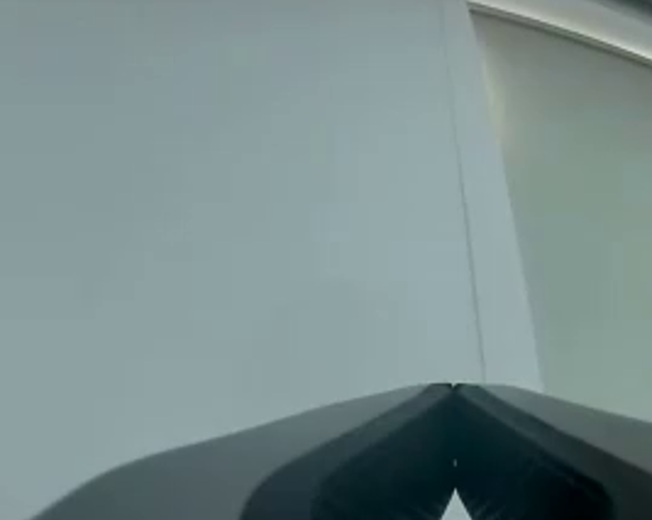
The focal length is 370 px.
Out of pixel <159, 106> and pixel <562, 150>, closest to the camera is pixel <159, 106>.
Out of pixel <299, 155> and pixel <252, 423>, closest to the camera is pixel <252, 423>.
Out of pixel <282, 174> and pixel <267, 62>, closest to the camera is pixel <282, 174>.
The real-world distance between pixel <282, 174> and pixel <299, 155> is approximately 2 inches.
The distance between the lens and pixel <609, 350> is 27 inches.
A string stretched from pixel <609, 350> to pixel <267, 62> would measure 40 inches.
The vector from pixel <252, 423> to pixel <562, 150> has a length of 41 inches.
